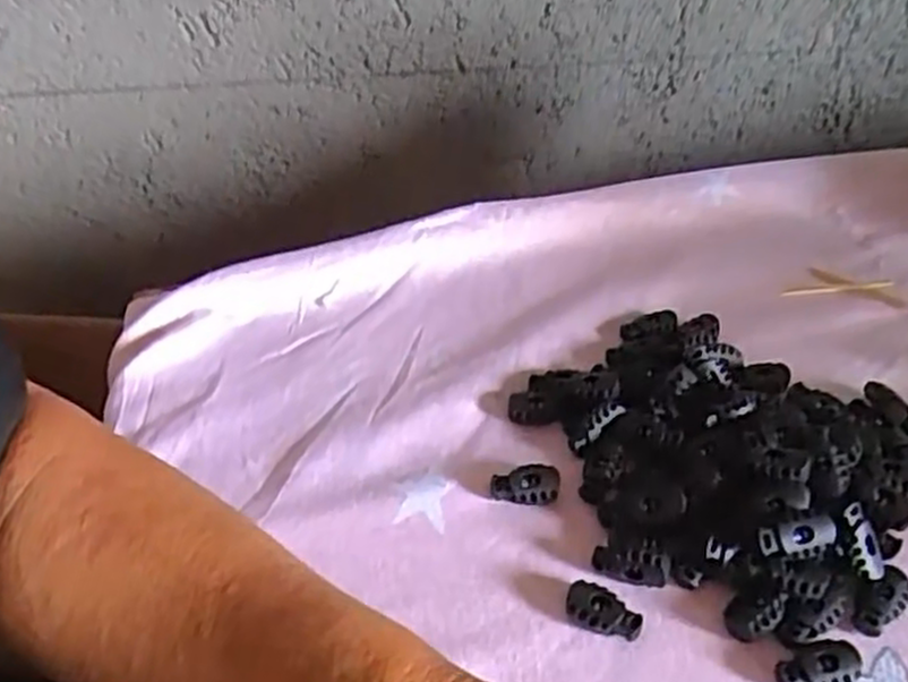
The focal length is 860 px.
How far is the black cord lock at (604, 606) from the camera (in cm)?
32.3
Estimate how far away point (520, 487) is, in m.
0.359
